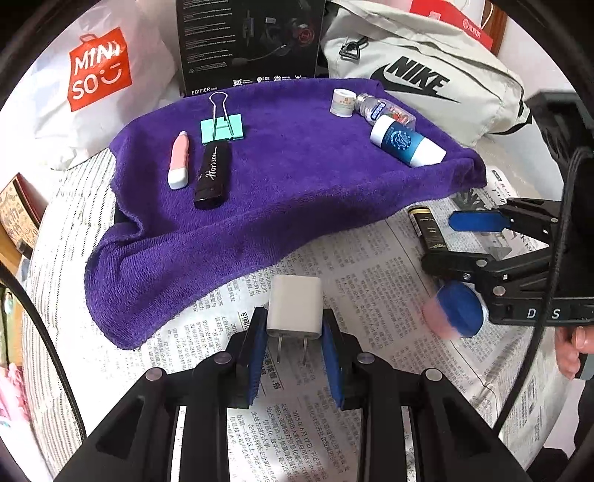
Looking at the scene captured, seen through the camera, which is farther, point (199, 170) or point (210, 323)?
point (199, 170)

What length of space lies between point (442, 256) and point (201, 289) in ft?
0.497

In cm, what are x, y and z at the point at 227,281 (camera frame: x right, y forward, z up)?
(-4.0, 13.3, -1.5)

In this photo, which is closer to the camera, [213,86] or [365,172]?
[365,172]

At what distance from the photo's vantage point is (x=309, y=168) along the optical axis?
7.16 inches

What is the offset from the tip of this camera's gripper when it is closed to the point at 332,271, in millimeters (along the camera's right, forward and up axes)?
(25, 13, 26)

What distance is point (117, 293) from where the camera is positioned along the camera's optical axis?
8.9 centimetres

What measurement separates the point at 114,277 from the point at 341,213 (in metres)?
0.136

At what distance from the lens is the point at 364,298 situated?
135 mm

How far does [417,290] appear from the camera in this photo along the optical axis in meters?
0.139

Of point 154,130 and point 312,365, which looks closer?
point 312,365

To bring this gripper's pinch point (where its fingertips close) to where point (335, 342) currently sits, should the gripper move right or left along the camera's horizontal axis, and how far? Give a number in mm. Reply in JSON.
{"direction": "right", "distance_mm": 17}

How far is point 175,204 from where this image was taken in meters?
0.156

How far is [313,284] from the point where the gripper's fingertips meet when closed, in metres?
0.030

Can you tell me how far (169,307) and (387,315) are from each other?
0.132m

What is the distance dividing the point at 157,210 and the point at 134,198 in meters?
0.022

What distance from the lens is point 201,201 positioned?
0.147 metres

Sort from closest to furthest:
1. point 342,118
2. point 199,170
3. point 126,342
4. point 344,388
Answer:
point 344,388 → point 126,342 → point 199,170 → point 342,118

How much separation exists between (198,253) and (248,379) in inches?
2.62

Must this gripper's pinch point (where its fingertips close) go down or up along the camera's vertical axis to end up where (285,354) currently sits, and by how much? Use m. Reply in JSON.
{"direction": "down", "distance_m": 0.019}

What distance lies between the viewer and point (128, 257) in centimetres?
9.7

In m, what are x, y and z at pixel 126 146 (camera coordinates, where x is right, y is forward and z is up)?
(-0.157, 0.153, 0.104)

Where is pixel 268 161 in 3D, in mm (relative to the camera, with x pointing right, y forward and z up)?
(-22, 184, 83)

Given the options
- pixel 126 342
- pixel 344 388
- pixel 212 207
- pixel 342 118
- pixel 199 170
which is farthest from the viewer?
pixel 342 118

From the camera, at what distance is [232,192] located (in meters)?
0.163

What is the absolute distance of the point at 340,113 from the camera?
237 millimetres

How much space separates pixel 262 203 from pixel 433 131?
22.7 centimetres
